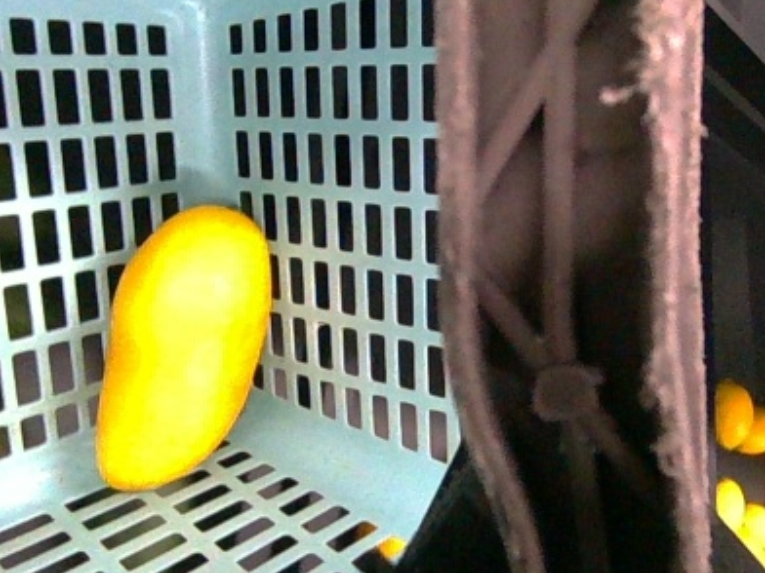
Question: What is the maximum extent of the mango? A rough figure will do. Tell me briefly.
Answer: Somewhere around 112 millimeters.

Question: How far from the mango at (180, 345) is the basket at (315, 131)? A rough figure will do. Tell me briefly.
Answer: approx 99 millimeters

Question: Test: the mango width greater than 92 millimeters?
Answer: no

